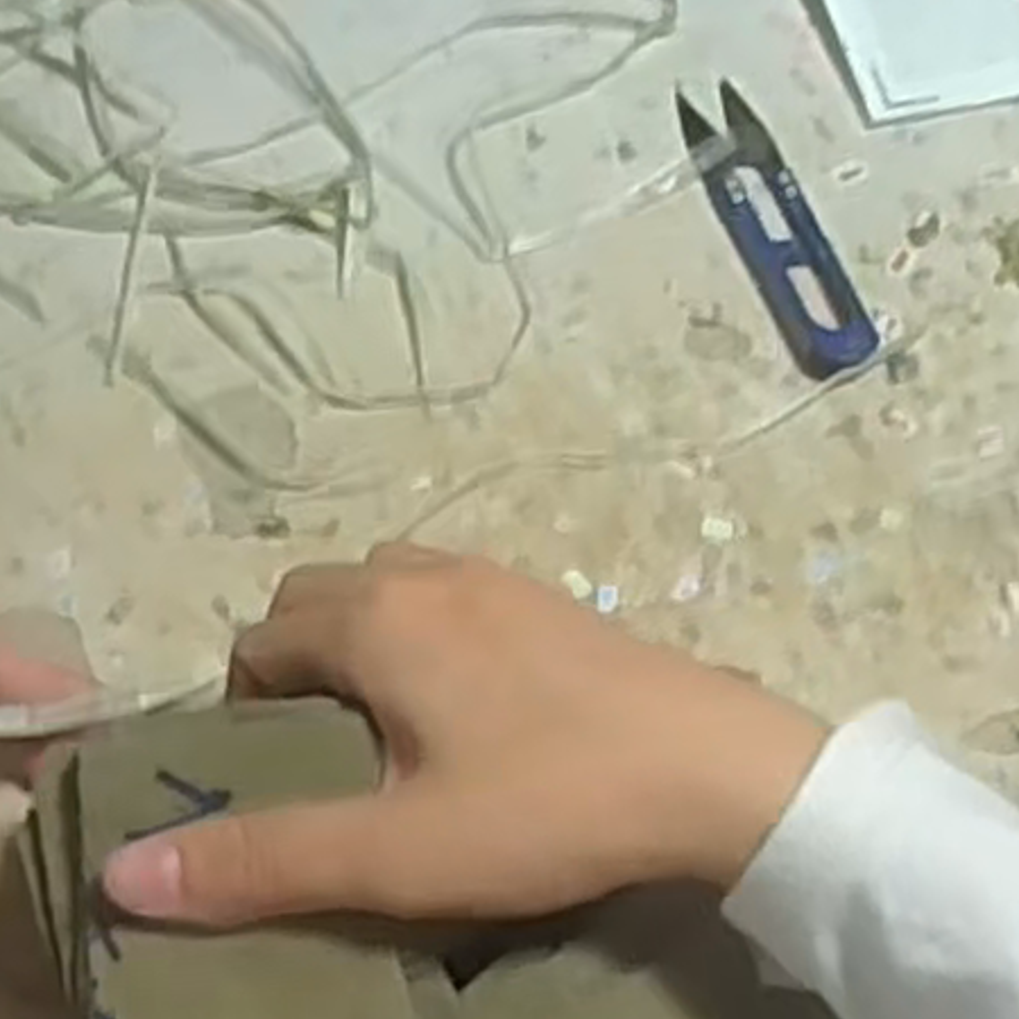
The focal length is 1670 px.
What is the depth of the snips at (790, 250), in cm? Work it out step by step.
Endpoints: (685, 96), (838, 382)
Real size ≈ 8.9 cm
Apparent size = √((838 - 685)² + (382 - 96)²) = 324 px
Depth = focal length × real size / apparent size = 1670 × 8.9 / 324 = 45.9 cm
